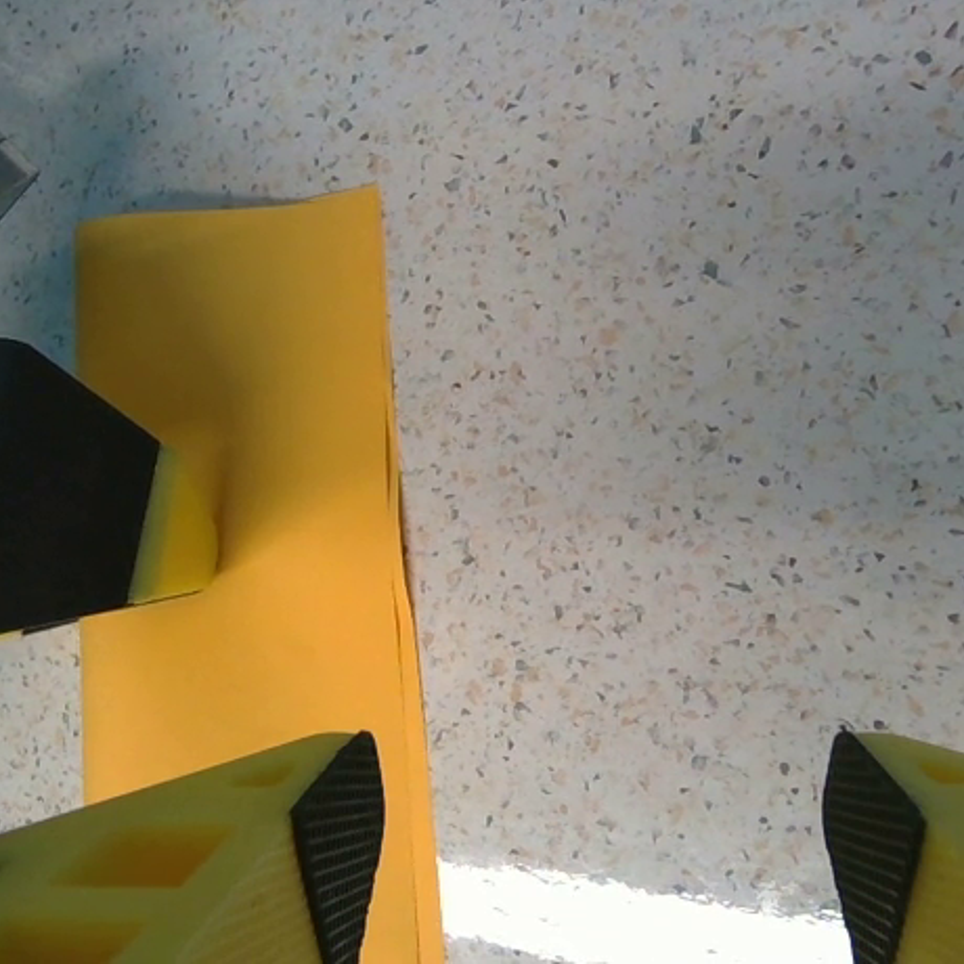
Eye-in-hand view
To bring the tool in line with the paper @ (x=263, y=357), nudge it left.
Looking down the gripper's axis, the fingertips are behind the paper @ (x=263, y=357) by 15 cm.
